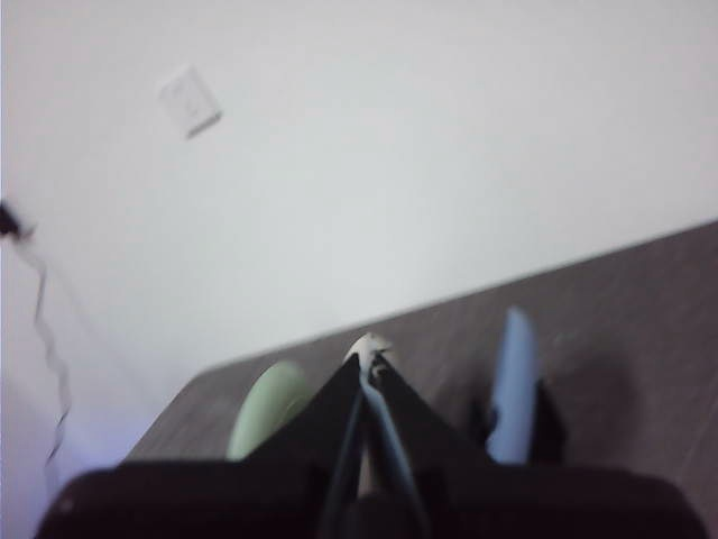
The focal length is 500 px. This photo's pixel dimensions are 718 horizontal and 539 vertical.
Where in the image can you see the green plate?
[267,425]

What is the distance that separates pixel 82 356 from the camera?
50.44 inches

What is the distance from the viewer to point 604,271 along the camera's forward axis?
0.754 m

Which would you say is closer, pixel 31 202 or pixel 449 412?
pixel 449 412

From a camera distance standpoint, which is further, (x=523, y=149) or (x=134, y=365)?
(x=134, y=365)

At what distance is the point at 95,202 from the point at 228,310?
34.1cm

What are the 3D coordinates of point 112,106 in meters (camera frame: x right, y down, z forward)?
(-0.459, -0.291, 0.916)

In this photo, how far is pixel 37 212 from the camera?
108.2 cm

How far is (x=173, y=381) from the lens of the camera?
1.231 meters

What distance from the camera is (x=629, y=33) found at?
0.644 m

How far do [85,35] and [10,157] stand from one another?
0.339 metres

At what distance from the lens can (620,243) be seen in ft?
2.581

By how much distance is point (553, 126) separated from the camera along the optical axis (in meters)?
0.726

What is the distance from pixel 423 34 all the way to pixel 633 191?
0.378 m

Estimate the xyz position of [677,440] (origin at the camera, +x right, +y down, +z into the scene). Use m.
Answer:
(0.287, 0.161, 0.471)

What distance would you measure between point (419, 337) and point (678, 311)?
0.377 m

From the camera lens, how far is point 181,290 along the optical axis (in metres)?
1.087

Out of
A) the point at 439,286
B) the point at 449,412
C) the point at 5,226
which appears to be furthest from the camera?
the point at 5,226
